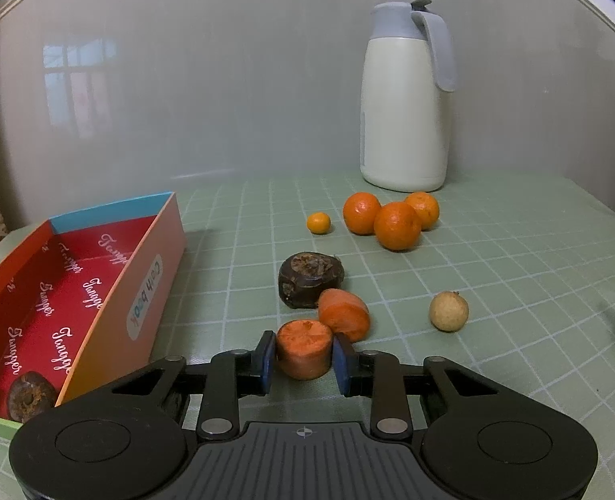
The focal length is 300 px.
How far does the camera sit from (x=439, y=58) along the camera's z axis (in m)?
0.252

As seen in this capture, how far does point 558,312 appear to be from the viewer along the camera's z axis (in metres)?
0.169

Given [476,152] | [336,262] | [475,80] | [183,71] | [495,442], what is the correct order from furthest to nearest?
[476,152] > [475,80] > [183,71] > [336,262] > [495,442]

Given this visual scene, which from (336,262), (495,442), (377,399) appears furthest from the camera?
(336,262)

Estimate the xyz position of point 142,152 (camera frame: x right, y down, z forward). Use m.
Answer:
(-0.273, -0.166, 0.426)

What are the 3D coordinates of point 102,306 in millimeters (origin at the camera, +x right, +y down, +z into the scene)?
(-96, 25, 115)

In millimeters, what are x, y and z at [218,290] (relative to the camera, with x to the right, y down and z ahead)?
(-68, 30, 219)

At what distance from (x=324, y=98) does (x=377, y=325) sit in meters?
0.371

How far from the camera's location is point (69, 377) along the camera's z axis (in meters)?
0.079

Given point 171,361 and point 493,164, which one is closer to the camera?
point 171,361

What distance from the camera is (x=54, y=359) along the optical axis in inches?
5.73

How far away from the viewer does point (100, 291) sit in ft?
0.702

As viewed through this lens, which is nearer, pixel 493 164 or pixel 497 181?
pixel 497 181

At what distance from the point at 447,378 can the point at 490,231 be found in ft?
0.873

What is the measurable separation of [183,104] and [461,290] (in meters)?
0.448

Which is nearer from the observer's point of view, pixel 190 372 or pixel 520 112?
pixel 190 372

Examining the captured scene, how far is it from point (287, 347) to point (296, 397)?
0.029 meters

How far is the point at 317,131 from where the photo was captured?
0.445 metres

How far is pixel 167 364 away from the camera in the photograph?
8.8 cm

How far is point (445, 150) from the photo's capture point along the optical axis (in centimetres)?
36.3

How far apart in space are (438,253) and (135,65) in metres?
0.505

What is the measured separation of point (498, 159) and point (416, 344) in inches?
20.14

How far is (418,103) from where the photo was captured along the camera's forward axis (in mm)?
315
